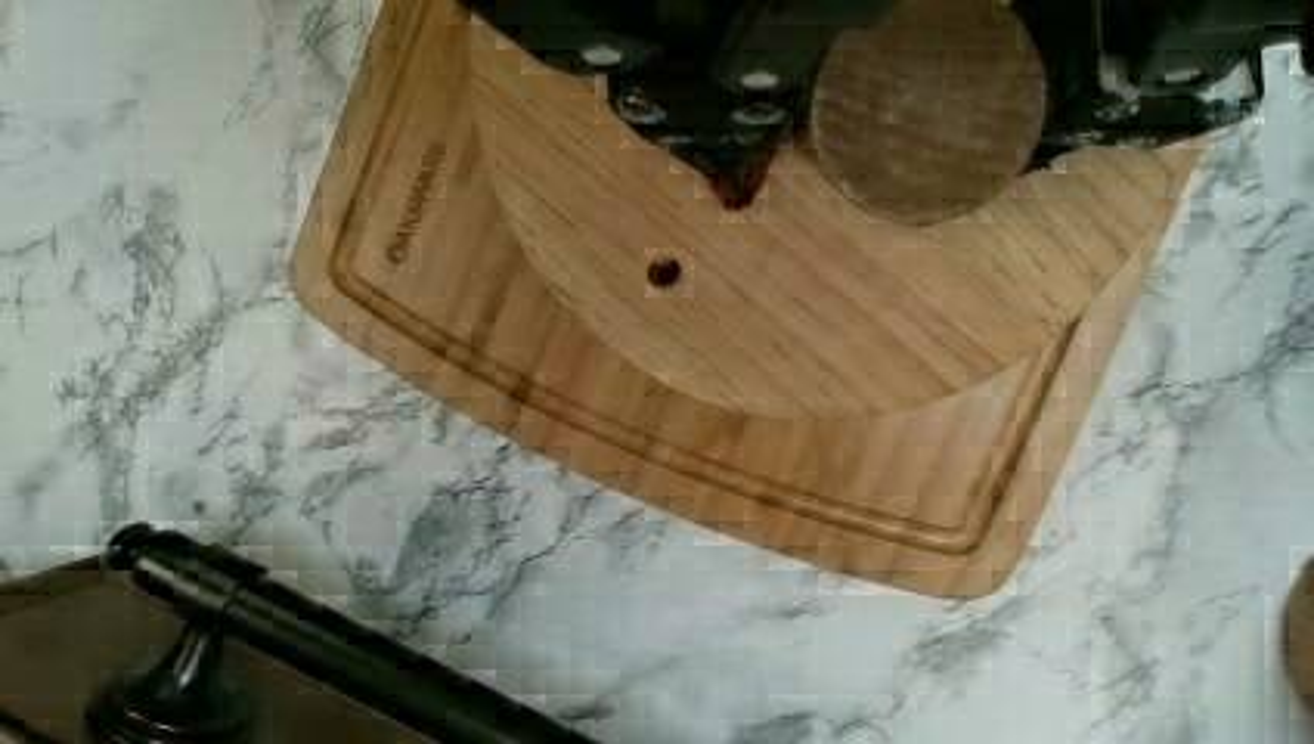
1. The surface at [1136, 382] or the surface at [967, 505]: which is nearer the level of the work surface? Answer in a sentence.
The surface at [1136, 382] is lower.
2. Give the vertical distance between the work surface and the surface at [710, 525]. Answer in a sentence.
It's 0.8 inches up.
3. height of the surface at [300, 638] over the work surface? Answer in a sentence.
It's 3.4 inches up.
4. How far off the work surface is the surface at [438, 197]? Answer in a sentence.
Its height is 0.8 inches.
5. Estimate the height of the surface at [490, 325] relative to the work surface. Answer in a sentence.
Its height is 0.8 inches.
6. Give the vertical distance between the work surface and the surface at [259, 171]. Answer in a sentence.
Its height is 0.0 inches.
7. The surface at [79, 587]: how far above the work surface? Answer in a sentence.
Its height is 1.5 inches.
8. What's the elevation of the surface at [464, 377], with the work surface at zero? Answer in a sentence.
Its height is 0.8 inches.
